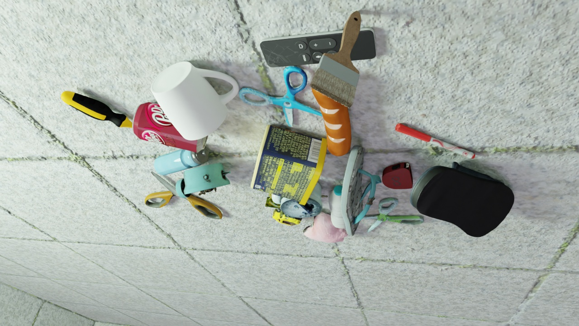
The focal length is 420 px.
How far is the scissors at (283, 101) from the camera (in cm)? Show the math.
Edges: (240, 98), (306, 73)
Physical span across the line of sight ~ 10.4 cm
Span in the image = sqrt((306 - 240)**2 + (98 - 73)**2) = 71 px
Depth = focal length * physical span / span in the image = 420 * 10.4 / 71 = 61.5 cm
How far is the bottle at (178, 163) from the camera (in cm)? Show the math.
Edges: (154, 167), (208, 152)
Physical span across the line of sight ~ 10.8 cm
Span in the image = sqrt((208 - 154)**2 + (167 - 152)**2) = 56 px
Depth = focal length * physical span / span in the image = 420 * 10.8 / 56 = 81.0 cm
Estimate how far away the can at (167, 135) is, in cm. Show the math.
Edges: (133, 119), (207, 137)
Physical span across the line of sight ~ 12.5 cm
Span in the image = sqrt((207 - 133)**2 + (137 - 119)**2) = 76 px
Depth = focal length * physical span / span in the image = 420 * 12.5 / 76 = 69.1 cm
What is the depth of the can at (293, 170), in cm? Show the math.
Edges: (298, 132), (281, 196)
Physical span across the line of sight ~ 11.4 cm
Span in the image = sqrt((298 - 281)**2 + (196 - 132)**2) = 66 px
Depth = focal length * physical span / span in the image = 420 * 11.4 / 66 = 72.5 cm
